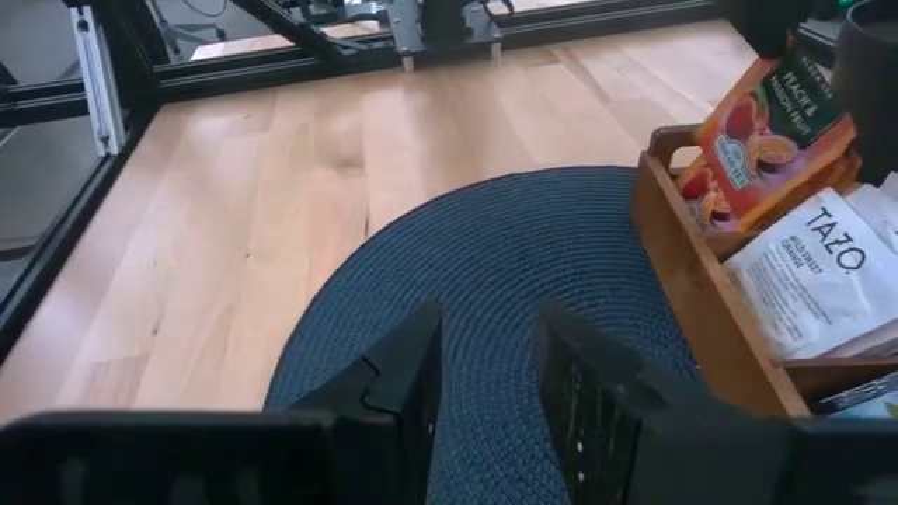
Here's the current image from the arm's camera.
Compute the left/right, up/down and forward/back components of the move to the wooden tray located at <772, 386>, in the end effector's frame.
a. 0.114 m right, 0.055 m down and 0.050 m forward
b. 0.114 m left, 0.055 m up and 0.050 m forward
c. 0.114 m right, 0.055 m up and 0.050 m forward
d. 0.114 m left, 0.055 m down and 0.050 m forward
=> a
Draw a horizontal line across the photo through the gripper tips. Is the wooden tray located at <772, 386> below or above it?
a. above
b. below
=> b
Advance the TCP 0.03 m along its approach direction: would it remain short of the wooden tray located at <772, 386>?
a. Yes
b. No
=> a
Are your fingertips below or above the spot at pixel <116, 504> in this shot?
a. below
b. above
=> b
